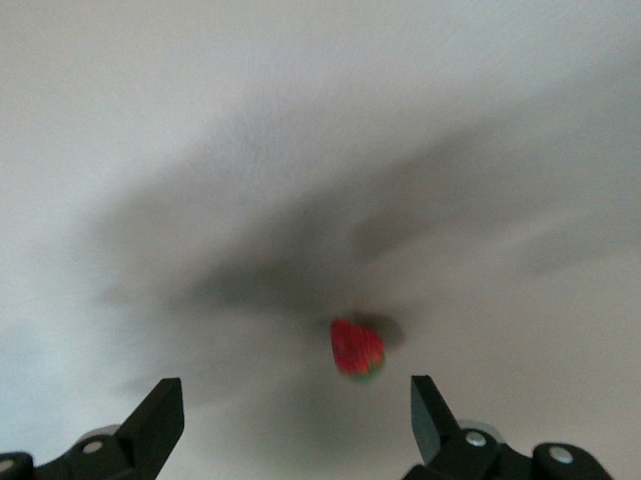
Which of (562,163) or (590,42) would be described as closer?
(590,42)

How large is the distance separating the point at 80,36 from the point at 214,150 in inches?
3.57

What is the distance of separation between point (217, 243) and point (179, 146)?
2.44 inches

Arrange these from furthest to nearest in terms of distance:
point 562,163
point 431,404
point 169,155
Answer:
point 169,155
point 562,163
point 431,404

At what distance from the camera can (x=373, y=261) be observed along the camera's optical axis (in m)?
0.221

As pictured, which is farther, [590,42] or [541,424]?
[541,424]

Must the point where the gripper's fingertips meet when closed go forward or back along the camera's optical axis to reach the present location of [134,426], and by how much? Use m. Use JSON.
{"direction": "back", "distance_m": 0.049}

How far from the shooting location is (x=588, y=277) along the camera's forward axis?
19.7cm

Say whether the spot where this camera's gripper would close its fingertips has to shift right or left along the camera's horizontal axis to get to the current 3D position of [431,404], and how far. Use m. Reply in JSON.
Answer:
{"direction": "right", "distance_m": 0.045}

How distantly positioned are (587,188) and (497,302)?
74 mm

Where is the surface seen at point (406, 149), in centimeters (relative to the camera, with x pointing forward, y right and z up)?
(19.1, 4.1, 4.6)

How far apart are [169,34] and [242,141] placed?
0.063 meters

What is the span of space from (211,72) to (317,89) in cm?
5.7

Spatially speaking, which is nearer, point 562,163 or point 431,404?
point 431,404

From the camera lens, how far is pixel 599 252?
19.1 centimetres

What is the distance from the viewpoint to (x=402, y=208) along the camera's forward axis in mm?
204

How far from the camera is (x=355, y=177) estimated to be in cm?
20.4

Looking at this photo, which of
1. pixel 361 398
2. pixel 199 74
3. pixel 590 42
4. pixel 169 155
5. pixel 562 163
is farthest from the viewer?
pixel 361 398

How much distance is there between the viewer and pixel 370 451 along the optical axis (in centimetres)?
29.2

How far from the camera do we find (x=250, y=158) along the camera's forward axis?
0.702ft

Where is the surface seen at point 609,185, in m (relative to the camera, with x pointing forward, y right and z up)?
(0.177, 0.132, 0.026)

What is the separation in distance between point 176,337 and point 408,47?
24.4 centimetres

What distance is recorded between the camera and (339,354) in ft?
0.757

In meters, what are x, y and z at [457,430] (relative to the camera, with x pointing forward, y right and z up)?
(0.111, 0.039, -0.055)

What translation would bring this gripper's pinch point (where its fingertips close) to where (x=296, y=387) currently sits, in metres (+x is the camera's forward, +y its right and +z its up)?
(0.117, -0.008, -0.046)

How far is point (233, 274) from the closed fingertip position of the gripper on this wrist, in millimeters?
105

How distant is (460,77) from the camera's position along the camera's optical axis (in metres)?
0.172
